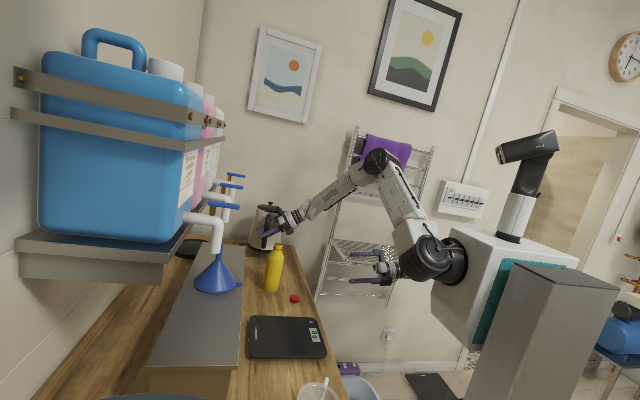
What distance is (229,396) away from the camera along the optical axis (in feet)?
1.953

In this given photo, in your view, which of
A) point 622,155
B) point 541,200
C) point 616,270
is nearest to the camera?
point 622,155

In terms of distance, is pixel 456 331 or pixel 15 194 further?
pixel 456 331

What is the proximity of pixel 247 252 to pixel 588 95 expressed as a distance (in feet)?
7.852

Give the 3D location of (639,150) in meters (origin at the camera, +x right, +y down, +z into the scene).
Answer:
(2.377, -0.368, 2.009)

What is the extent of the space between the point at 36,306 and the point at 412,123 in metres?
1.613

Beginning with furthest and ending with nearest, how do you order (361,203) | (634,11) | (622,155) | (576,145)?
(576,145) > (622,155) > (634,11) > (361,203)

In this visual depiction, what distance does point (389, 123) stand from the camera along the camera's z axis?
1.519 m

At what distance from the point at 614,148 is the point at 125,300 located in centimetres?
322.6

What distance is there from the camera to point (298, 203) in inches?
59.24

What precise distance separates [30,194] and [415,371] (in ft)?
7.728

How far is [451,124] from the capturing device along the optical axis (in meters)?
1.611

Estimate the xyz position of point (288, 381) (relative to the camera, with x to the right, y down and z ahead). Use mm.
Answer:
(-78, 447, 665)

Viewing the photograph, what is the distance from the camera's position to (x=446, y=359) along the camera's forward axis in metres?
2.074

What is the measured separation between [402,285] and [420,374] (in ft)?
2.404

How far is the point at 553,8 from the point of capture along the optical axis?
1589mm

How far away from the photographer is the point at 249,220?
146.3cm

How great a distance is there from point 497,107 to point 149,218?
1.928 metres

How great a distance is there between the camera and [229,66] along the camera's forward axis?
126.9 centimetres

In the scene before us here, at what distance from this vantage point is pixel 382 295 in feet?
5.870

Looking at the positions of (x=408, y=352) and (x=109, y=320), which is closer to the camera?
(x=109, y=320)

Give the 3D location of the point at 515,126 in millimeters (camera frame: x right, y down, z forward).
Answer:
(1246, -468, 1721)

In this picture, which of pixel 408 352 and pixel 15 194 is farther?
pixel 408 352
